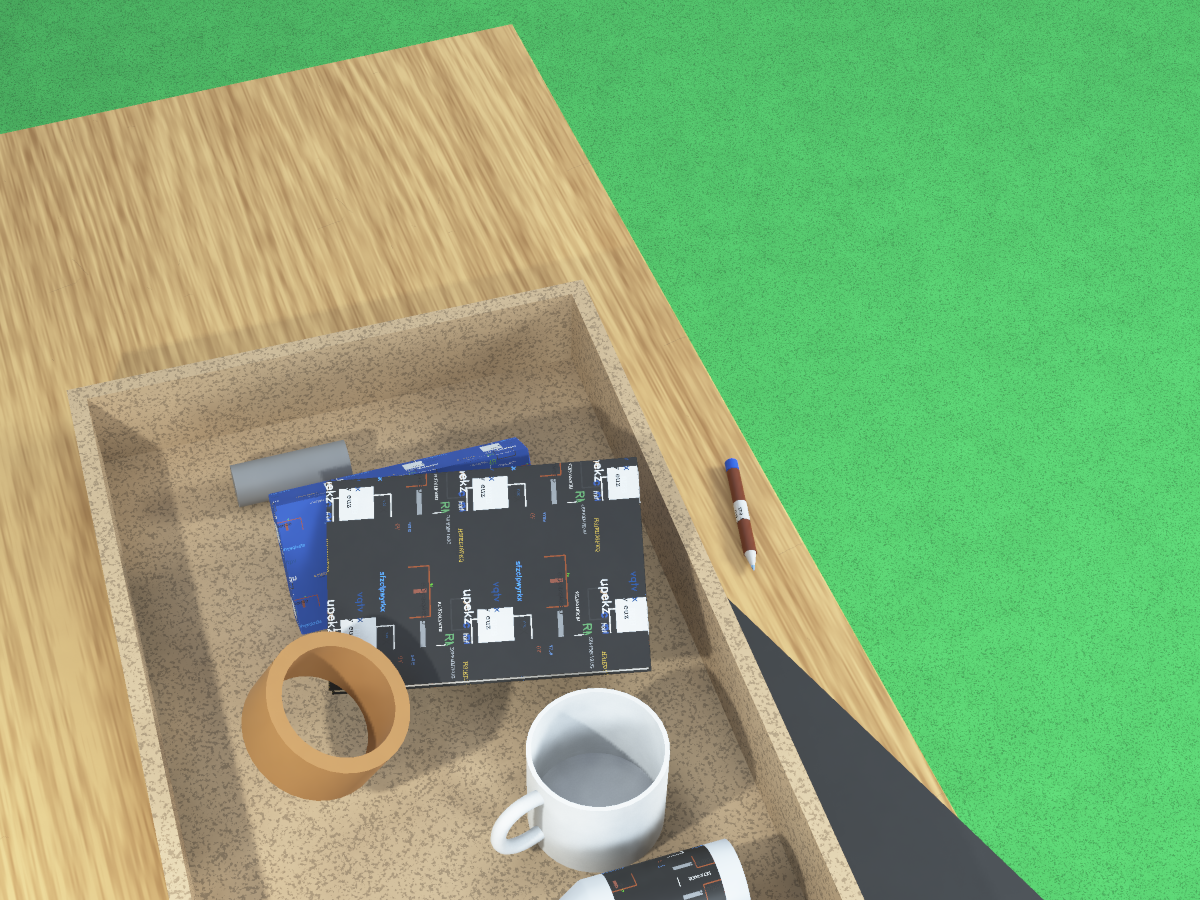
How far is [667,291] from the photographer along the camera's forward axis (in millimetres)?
2935

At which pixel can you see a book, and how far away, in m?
[492, 572], 1.324 m

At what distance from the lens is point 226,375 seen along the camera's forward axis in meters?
1.474

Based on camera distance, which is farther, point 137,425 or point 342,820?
point 137,425

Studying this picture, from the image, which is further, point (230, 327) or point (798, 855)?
point (230, 327)

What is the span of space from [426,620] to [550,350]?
1.066 feet

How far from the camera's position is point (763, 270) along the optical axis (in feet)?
9.740

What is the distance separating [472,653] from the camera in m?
1.307

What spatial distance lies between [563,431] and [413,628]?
270 millimetres

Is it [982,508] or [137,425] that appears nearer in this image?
[137,425]

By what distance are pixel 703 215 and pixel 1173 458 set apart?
80.2 cm

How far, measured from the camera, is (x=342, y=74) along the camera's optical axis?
5.959ft

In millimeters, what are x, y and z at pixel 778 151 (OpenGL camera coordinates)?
(286, 478, -3149)

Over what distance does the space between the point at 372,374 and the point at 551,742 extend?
36.5 centimetres

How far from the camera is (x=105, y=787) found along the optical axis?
1.318 meters

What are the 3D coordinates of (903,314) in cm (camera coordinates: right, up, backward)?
(45.0, 20.1, -291.3)

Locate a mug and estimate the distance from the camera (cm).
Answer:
[591,770], 132.5 cm

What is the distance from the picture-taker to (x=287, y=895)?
1.265 metres

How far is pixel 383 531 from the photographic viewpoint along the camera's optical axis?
134.0 cm
